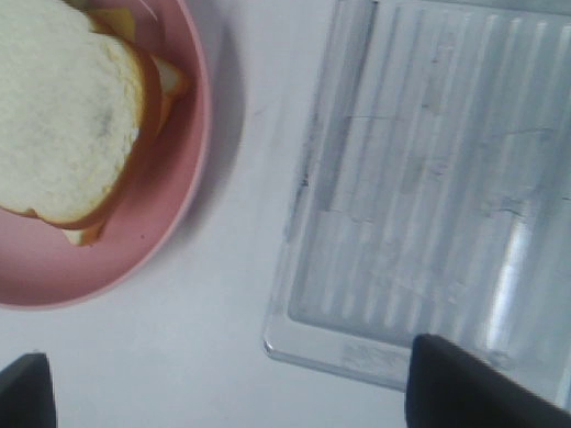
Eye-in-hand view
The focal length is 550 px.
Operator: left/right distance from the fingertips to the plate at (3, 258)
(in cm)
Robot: 12.1 cm to the left
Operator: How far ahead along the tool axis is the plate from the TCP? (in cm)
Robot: about 19.7 cm
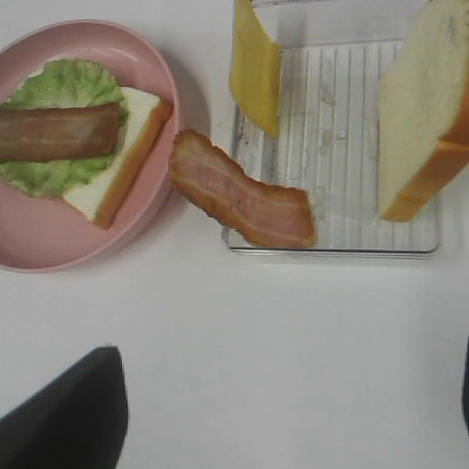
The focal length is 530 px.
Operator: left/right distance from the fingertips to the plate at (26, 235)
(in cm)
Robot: 19.3 cm to the left
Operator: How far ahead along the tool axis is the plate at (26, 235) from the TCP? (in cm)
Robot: about 29.2 cm
